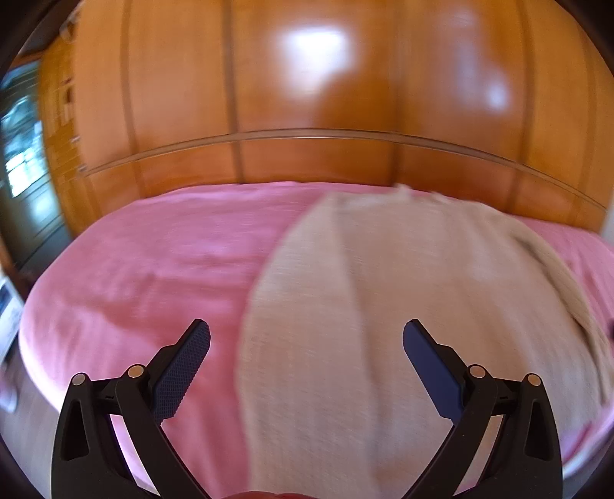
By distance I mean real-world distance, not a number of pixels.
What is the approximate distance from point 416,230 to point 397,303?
15.7cm

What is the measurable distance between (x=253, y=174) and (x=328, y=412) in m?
0.568

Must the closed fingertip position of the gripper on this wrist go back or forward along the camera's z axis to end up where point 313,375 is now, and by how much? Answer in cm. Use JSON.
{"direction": "forward", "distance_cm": 4.0}

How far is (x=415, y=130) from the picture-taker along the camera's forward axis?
45.0 centimetres

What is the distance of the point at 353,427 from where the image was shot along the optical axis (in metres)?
0.134

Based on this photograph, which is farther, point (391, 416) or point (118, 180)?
point (118, 180)

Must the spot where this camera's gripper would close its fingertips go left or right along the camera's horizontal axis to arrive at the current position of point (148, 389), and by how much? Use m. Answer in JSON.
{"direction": "left", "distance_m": 0.052}

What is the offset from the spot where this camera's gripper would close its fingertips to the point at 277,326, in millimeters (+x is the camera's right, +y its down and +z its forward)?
(-25, 32, 83)

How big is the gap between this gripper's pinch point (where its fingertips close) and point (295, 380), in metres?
0.073

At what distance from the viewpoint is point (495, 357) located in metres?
0.159

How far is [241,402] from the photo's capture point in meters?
0.160

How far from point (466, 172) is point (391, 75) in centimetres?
29.7

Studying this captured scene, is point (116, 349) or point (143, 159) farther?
point (143, 159)

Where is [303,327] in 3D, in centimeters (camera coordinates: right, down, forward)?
(-0.1, 6.7, 21.2)

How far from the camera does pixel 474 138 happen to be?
41.8 cm

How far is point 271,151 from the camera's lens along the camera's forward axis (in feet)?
1.787

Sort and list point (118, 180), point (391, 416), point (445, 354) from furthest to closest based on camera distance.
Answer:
point (118, 180) → point (391, 416) → point (445, 354)

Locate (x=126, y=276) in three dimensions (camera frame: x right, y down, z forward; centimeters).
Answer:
(-28.1, 3.4, 29.7)

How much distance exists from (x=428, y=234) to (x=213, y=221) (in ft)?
1.231

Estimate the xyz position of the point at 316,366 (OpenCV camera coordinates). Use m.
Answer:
(0.009, 0.090, 0.177)

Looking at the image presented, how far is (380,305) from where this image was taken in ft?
0.748

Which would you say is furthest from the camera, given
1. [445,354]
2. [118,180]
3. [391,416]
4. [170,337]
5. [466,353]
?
[118,180]

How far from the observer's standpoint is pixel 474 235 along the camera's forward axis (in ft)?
1.046

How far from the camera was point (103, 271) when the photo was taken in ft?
1.005

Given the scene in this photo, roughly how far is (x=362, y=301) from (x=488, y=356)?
0.482 ft

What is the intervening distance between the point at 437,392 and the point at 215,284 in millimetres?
281
